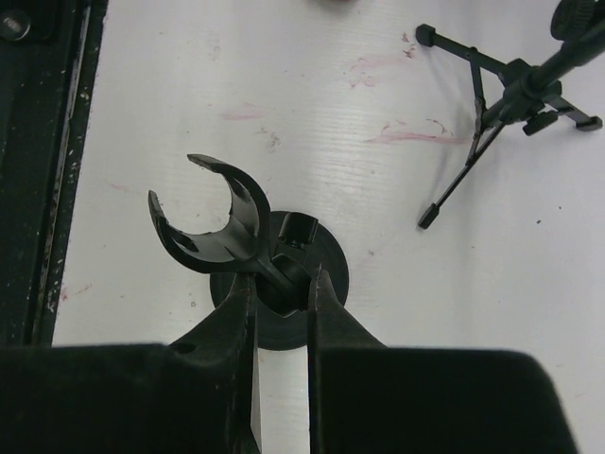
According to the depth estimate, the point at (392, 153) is 33.1 centimeters from the camera.
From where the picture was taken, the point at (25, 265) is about 32.4 centimeters away.
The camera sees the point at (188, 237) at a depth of 13.4 centimeters.
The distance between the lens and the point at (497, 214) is 32.6 centimeters.
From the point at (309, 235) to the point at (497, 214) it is 22.6 centimeters.
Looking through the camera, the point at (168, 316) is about 31.9 centimeters away.
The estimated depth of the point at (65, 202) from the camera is 33.0 centimeters.
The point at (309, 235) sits 17.6 centimeters from the camera.
